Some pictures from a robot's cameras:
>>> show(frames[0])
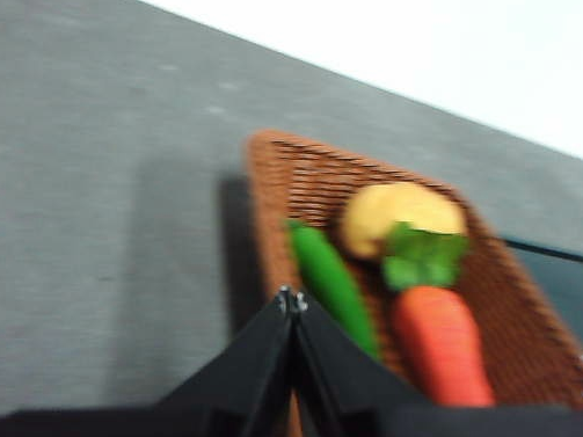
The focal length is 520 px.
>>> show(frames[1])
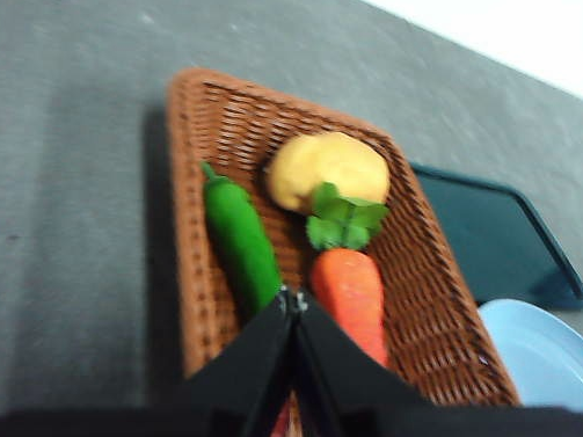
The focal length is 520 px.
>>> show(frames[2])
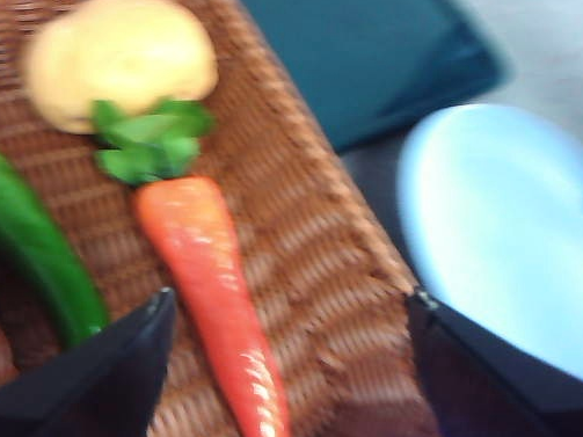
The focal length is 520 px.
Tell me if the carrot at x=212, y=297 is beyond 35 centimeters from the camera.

No

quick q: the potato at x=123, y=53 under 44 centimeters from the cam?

Yes

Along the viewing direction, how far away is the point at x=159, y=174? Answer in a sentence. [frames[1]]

Its depth is about 35.6 centimeters.

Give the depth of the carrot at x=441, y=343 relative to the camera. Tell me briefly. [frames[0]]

Roughly 29.3 centimeters.

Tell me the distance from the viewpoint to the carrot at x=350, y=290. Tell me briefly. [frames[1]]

Depth: 31.0 centimeters.

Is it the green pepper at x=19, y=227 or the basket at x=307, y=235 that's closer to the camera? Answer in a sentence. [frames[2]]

That would be the green pepper.

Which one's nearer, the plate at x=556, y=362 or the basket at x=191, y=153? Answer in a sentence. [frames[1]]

The basket is closer to the camera.

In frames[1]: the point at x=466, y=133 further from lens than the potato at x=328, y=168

Yes

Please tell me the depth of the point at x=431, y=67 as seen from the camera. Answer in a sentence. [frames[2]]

The depth is 41.8 centimeters.

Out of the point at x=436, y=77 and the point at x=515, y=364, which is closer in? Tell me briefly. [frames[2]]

The point at x=515, y=364, I think.

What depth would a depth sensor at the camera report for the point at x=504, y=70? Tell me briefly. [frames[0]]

Estimated at 85.2 centimeters.

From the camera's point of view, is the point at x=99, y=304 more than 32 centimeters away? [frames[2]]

No

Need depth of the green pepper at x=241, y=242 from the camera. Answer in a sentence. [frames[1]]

It's roughly 30.1 centimeters from the lens.

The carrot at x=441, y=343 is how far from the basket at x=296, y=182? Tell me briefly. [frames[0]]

15.6 centimeters or so.

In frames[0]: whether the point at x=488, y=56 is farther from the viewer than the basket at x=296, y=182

Yes

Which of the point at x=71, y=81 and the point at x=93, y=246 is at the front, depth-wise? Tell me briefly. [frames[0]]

Closer: the point at x=93, y=246

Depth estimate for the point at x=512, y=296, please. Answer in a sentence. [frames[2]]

The camera is 34.7 centimeters from the point at x=512, y=296.

